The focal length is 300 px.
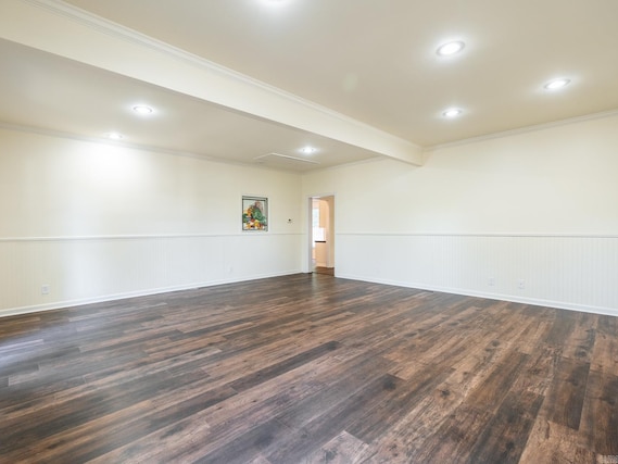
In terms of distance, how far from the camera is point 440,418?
6.34 feet

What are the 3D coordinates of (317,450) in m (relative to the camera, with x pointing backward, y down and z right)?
(-1.63, 1.17, 0.04)

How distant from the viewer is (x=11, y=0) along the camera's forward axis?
1.76 m

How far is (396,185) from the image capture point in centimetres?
621

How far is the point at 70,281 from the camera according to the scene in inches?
174

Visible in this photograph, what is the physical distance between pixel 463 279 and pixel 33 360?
232 inches

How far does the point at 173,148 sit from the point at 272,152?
1.80 m

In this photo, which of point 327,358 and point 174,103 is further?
point 174,103

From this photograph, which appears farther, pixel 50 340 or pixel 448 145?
pixel 448 145

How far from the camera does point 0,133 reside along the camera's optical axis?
12.8 feet

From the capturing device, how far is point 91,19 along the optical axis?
80.0 inches

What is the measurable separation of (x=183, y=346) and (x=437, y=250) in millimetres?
4607

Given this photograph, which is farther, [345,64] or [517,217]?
[517,217]

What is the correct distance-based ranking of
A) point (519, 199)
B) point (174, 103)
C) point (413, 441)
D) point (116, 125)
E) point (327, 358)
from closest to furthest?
1. point (413, 441)
2. point (327, 358)
3. point (174, 103)
4. point (116, 125)
5. point (519, 199)

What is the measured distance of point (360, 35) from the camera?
2.38m

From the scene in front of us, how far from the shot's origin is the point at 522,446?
5.64ft

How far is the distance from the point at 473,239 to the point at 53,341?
6.00 m

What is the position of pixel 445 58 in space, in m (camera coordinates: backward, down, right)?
(-2.74, -1.53, 1.20)

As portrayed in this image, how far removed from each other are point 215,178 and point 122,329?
3.57 meters

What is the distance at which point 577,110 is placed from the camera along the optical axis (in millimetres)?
4083

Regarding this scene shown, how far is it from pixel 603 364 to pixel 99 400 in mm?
4044

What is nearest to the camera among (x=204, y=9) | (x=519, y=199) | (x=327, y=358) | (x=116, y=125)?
(x=204, y=9)

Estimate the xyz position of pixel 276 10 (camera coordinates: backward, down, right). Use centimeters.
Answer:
(-207, -152, -23)
